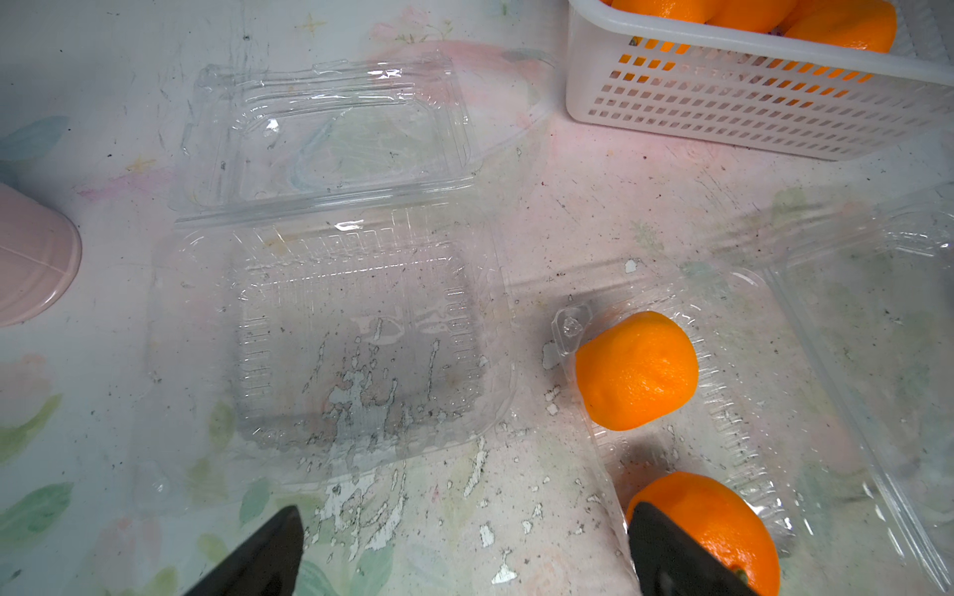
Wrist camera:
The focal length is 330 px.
Input: Would the hand remain short of the orange seen at [637, 367] following a 0.05 m forward move along its axis? Format: JSON
Output: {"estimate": true}
Input: Is the gap between the fingertips and the white basket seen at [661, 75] smaller than 0.1 m? Format: JSON
Output: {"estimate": false}
Input: Which side of the fingers is the orange seen at [637, 367] on, and how far over (meters)? Format: JSON Count right as positive.
Output: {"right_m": 0.097}
Input: Advance the TCP 0.092 m along its approach direction: would it remain short of the container seen at [329, 315]? Format: JSON
Output: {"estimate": true}
